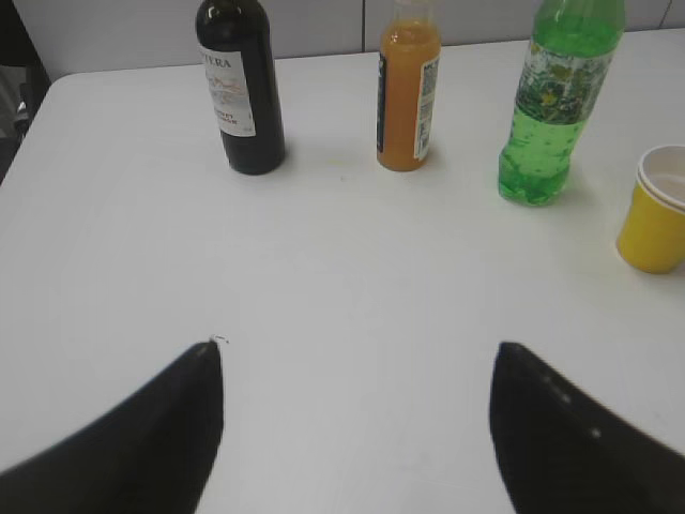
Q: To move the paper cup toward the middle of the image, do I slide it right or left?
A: left
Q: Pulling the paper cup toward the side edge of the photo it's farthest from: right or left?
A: left
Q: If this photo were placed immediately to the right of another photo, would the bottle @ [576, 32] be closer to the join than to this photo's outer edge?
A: no
